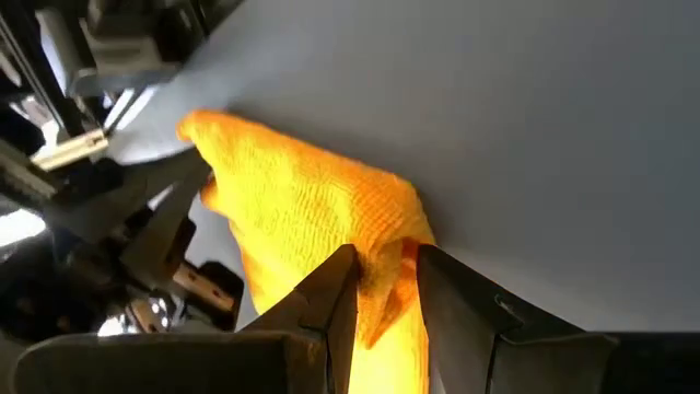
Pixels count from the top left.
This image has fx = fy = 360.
[request] If the end effector should aim straight at the yellow-orange cloth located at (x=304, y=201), what in-plane move is needed? Use inches. Return JSON. Count right and up as positive.
[reply] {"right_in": -1.1, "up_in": 0.4}
[request] How far forward must the end effector still travel before its fingertips draw even with the yellow-orange cloth? Use inches. Return JSON.
[reply] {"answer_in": 0.9}
